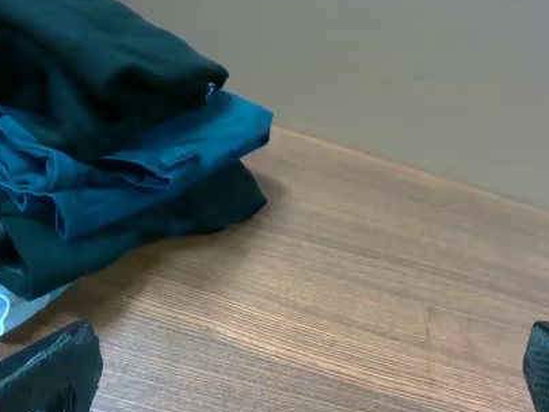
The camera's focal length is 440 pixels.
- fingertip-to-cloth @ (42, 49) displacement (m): left 0.164, up 0.032, forward 0.200
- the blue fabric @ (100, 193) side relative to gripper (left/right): left
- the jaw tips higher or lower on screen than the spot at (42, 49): lower
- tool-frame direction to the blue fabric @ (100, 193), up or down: down
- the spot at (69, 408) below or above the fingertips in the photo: below
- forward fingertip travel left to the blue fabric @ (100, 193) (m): 0.177
